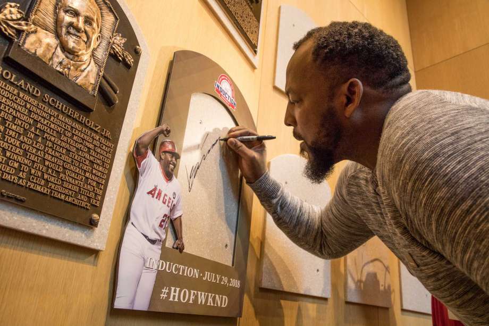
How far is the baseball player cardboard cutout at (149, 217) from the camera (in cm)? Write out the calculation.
Endpoints: (168, 125), (143, 310)
Real span: about 40.0 cm
Span in the image = sqrt((168 - 143)^2 + (310 - 125)^2) = 187 px
Focal length: about 330 px
Depth = focal length * real span / span in the image = 330 * 40.0 / 187 = 70.6 cm
